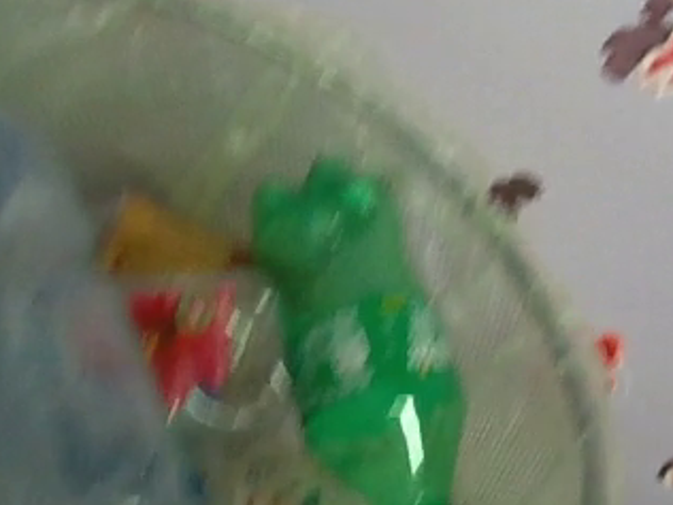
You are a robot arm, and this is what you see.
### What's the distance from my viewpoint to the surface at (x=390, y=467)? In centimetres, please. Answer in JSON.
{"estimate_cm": 28.1}

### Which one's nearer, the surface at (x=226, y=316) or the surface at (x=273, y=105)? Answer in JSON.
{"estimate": "surface at (x=226, y=316)"}

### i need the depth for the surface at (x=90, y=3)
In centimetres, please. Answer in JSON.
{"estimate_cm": 29.0}

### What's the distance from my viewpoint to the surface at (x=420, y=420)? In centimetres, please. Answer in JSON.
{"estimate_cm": 28.3}

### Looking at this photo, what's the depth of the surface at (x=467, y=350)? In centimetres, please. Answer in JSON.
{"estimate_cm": 32.5}

